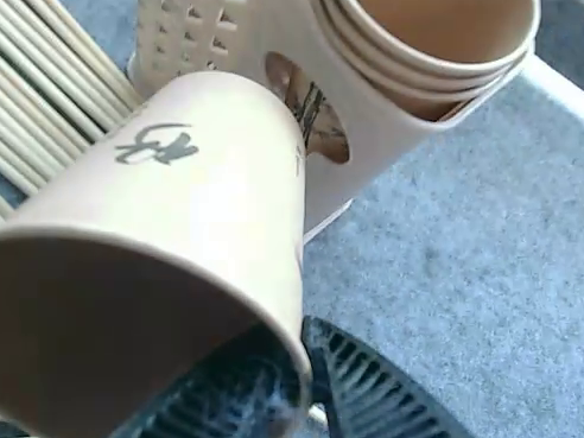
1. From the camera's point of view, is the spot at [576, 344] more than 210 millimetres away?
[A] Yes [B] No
A
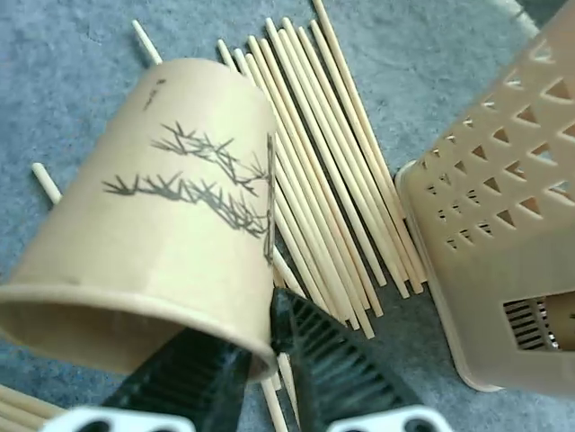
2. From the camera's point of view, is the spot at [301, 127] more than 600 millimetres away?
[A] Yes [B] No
B
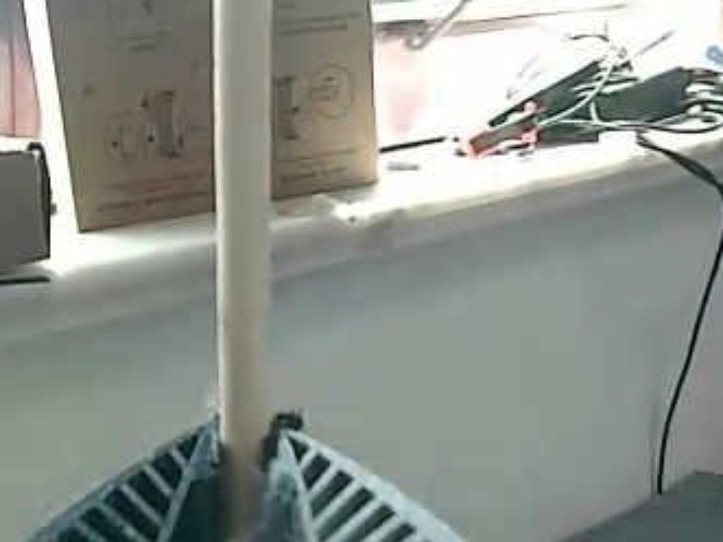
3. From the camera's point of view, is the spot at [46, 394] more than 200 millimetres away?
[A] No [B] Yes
B
